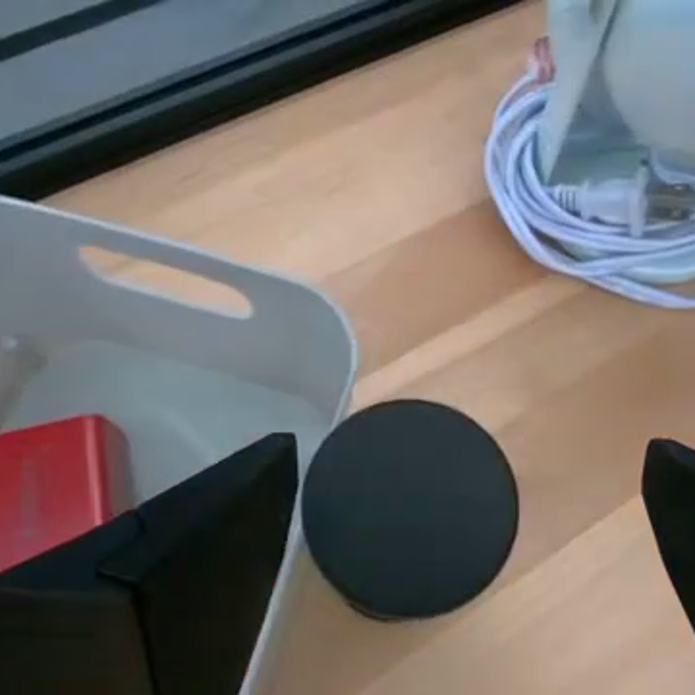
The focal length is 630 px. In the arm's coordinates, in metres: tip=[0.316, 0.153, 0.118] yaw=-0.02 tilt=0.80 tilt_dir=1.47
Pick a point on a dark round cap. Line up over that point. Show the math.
Dark round cap: pixel (412, 506)
Where the gripper would land: (446, 497)
Error right in the picture ≈ -0.007 m
Error up in the picture ≈ -0.002 m
Picture right, in the arm's axes = (cos(yaw), sin(yaw)) = (cos(-0.02), sin(-0.02)) = (1.000, -0.020)
Picture up, in the arm's axes = (-sin(yaw), cos(yaw)) = (0.020, 1.000)
Move = error right * picture right + error up * picture up = -0.007 * (1.000, -0.020) + (-0.002) * (0.020, 1.000) = (-0.007, -0.002) m
New position = tip + move = (0.316, 0.153) + (-0.007, -0.002) = (0.309, 0.151) m
Distance to move = sqrt((-0.007)^2 + (-0.002)^2) = 0.007 m
Lined up before the move (within 0.02 m)? 0.007 < 0.02, so yes
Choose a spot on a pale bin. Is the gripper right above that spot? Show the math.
Pale bin: pixel (134, 367)
Where the gripper would land: (446, 497)
Error right in the picture ≈ -0.106 m
Error up in the picture ≈ 0.070 m
Picture right, in the arm's axes = (cos(yaw), sin(yaw)) = (cos(-0.02), sin(-0.02)) = (1.000, -0.020)
Picture up, in the arm's axes = (-sin(yaw), cos(yaw)) = (0.020, 1.000)
Move = error right * picture right + error up * picture up = -0.106 * (1.000, -0.020) + 0.070 * (0.020, 1.000) = (-0.105, 0.072) m
New position = tip + move = (0.316, 0.153) + (-0.105, 0.072) = (0.211, 0.225) m
Distance to move = sqrt((-0.105)^2 + 0.072^2) = 0.127 m
Lined up (within 0.02 m)? 0.127 >= 0.02, so no
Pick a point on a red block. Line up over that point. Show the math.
Red block: pixel (45, 491)
Where the gripper would land: (446, 497)
Error right in the picture ≈ -0.117 m
Error up in the picture ≈ 0.016 m
Picture right, in the arm's axes = (cos(yaw), sin(yaw)) = (cos(-0.02), sin(-0.02)) = (1.000, -0.020)
Picture up, in the arm's axes = (-sin(yaw), cos(yaw)) = (0.020, 1.000)
Move = error right * picture right + error up * picture up = -0.117 * (1.000, -0.020) + 0.016 * (0.020, 1.000) = (-0.117, 0.018) m
New position = tip + move = (0.316, 0.153) + (-0.117, 0.018) = (0.199, 0.171) m
Distance to move = sqrt((-0.117)^2 + 0.018^2) = 0.118 m
Lined up before the move (within 0.02 m)? 0.118 >= 0.02, so no
